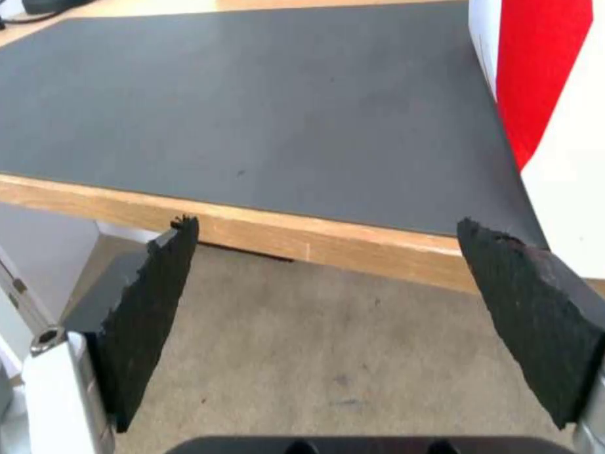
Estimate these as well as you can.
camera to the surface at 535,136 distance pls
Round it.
Close to 18 cm.
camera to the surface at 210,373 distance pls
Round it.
Close to 101 cm.
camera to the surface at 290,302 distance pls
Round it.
Close to 115 cm.
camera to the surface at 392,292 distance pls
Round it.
Close to 112 cm.
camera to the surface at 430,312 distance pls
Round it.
Close to 105 cm.
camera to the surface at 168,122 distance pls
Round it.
Close to 33 cm.
